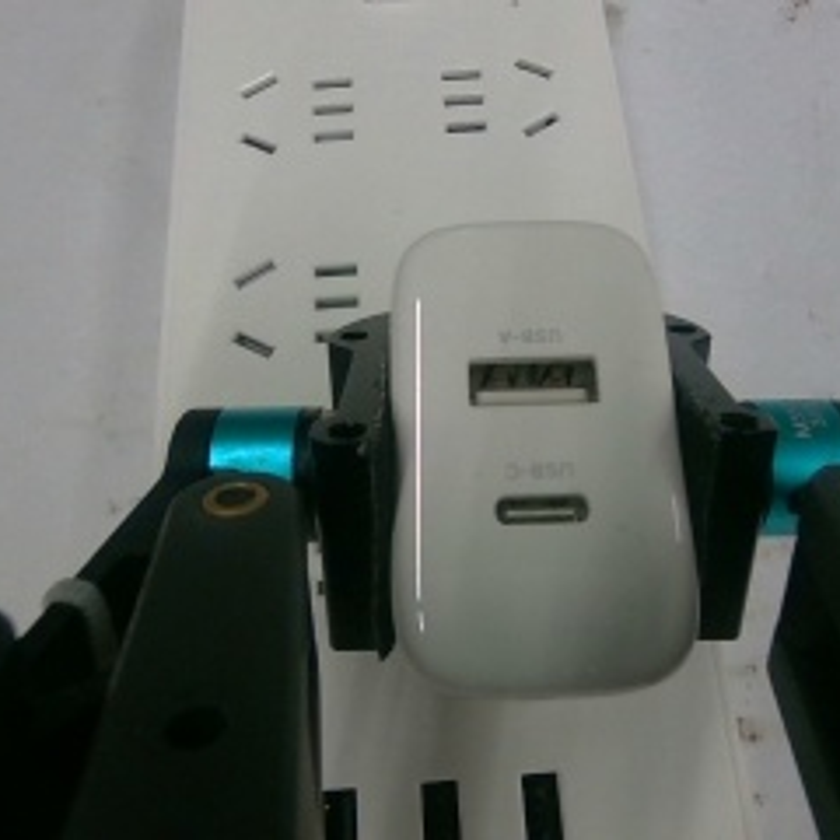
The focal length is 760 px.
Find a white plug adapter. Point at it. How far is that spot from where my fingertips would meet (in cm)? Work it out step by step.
Where the fingertips would meet: pixel (510, 477), depth ~ 11.2 cm
White plug adapter: pixel (540, 579), depth ~ 8.7 cm
Forward = object depth - fingertip depth = 8.7 - 11.2 = -2.5 cm
Right of the fingertips ~ 0.1 cm
Down from the fingertips ~ 1.0 cm
Distance = sqrt(forward**2 + right**2 + down**2) = sqrt((-2.5)**2 + 0.1**2 + 1.0**2) = 2.7 cm
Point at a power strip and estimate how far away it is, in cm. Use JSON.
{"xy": [386, 120], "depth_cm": 14.4}
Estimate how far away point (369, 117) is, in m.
0.14
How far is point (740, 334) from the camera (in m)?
0.16
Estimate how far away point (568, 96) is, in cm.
14.6
